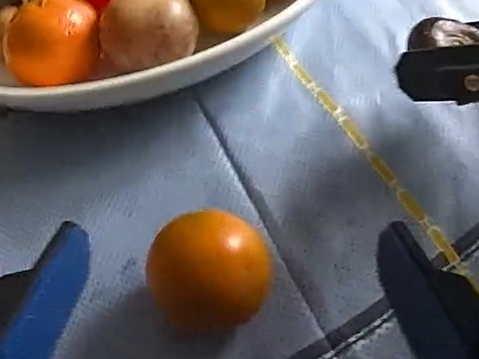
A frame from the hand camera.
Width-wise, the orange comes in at 38 millimeters.
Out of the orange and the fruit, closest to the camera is the orange.
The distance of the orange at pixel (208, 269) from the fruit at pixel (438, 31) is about 123 millimeters.
